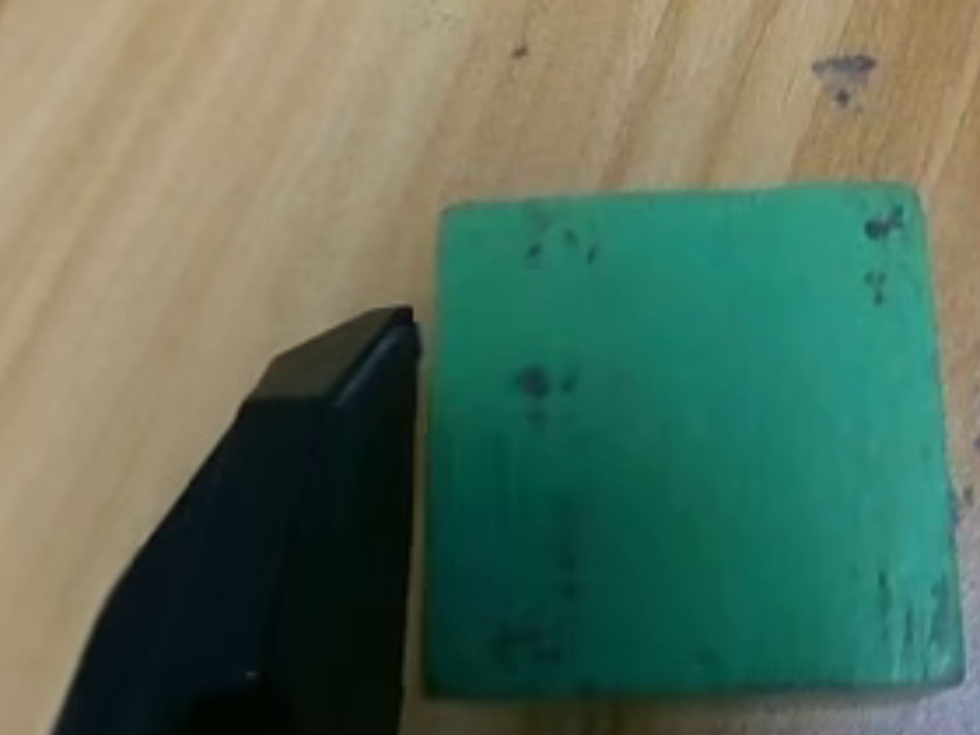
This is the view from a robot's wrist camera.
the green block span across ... 43 millimetres
